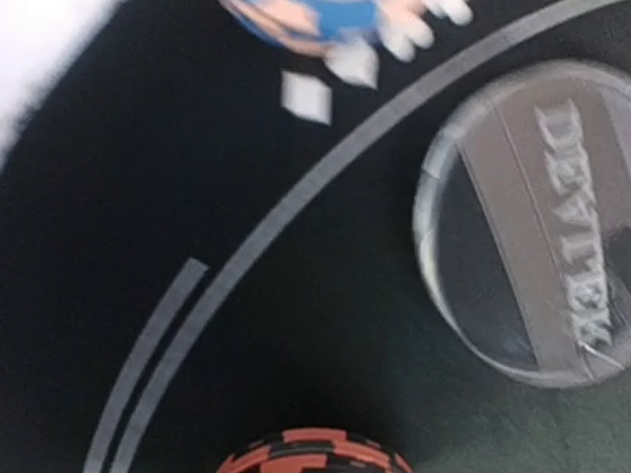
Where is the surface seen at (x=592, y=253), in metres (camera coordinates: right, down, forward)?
(0.052, 0.003, 0.092)

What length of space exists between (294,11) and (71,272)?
63 millimetres

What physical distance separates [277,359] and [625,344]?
7.0cm

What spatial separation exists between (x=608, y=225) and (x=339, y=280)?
0.172 feet

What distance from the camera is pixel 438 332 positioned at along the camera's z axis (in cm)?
10.0

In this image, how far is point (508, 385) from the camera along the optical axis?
4.02 inches

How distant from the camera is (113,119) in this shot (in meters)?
0.092

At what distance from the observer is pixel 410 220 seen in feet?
0.316

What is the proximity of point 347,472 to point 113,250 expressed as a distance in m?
0.058

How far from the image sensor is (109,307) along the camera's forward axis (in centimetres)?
9.7

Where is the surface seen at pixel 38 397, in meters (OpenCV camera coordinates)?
(-0.059, 0.034, 0.100)

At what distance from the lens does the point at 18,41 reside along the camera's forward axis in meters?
0.091

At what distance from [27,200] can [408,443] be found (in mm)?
91

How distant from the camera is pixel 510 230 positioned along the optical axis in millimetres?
91

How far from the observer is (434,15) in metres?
0.091

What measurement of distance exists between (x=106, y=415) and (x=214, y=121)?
63mm

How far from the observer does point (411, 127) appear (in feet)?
0.308

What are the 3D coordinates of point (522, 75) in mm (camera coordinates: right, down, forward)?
(39, -30, 91)
